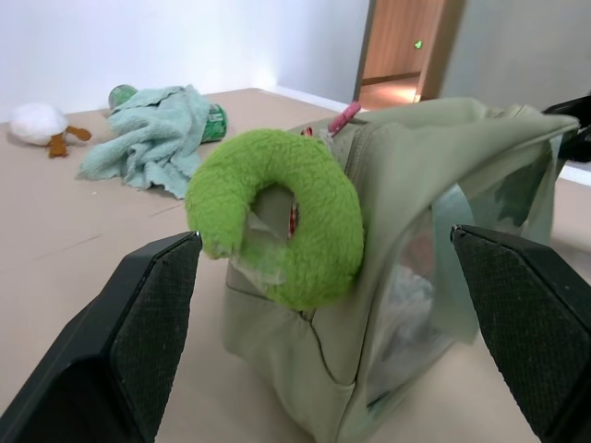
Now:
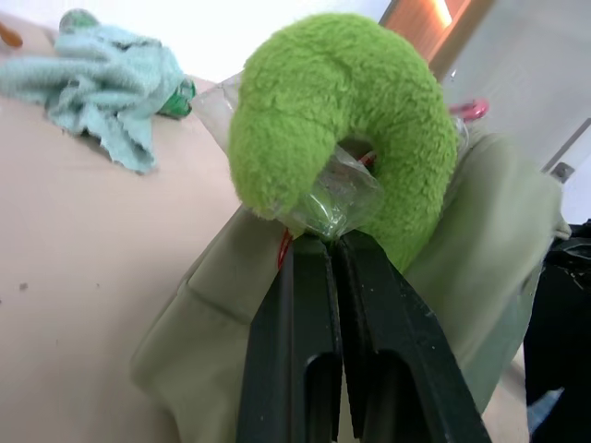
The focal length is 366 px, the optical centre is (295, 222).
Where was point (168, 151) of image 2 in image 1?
hidden
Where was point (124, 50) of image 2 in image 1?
[157, 106]
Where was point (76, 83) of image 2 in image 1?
[133, 151]
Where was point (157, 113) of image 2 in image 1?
[201, 144]
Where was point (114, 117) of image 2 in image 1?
[169, 163]
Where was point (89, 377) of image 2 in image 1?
[202, 351]
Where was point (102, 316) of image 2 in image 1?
[201, 311]
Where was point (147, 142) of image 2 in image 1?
hidden
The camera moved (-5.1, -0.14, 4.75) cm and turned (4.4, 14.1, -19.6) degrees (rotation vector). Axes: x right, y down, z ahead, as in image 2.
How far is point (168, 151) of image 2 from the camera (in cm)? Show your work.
In image 1: hidden, so can't triangulate
Depth by eye ≈ 38.9 cm
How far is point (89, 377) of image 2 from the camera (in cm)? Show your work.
In image 1: (202, 351)
Lens distortion: small
With the camera's turn undone = (202, 351) rotated by (-4.4, -14.1, 19.6) degrees = (44, 339)
Shift in x = 44 − 89 = -45 px
Pixels from centre = 44 − 295 = -251 px
Depth = (focal length × move right − pixels from centre × move ahead) ÷ shift = (366 × (-5.1) − (-251) × 4.75) ÷ (-45) = (-1866.6 − (-1192.25)) ÷ (-45) = -674.35 ÷ (-45) = 15.0 cm
